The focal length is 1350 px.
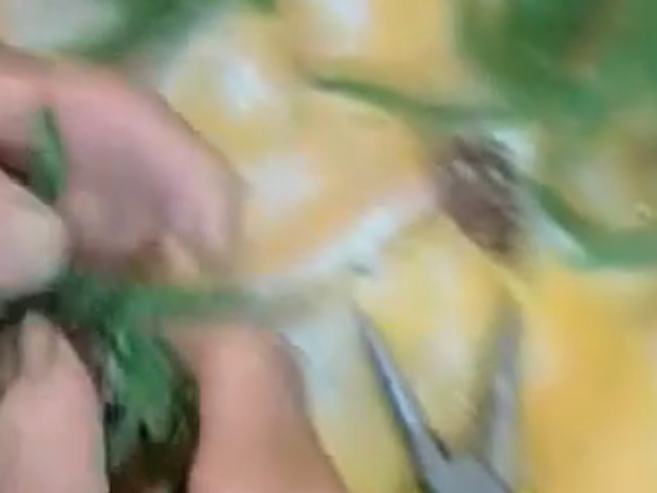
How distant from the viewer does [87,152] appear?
0.270 m

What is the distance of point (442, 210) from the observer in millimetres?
392

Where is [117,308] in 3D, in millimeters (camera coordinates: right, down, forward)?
(-42, 12, 265)

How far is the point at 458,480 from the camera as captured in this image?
13.96 inches

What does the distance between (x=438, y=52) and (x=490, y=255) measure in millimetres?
73

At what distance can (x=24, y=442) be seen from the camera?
241 millimetres

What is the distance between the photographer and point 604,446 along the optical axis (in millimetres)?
379

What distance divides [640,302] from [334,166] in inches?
3.75

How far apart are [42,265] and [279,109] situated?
0.170 m

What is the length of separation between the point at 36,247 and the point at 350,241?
6.05 inches

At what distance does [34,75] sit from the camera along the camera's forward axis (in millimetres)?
269

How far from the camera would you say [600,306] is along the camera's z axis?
0.386 meters

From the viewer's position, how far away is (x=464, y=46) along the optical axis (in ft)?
1.387

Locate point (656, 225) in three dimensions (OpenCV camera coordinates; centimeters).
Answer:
(9.1, -0.6, 38.9)

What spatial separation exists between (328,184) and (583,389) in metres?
0.093

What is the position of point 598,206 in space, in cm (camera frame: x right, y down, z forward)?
(7.6, -1.2, 39.1)

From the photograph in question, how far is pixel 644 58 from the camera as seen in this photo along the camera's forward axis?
0.401 m
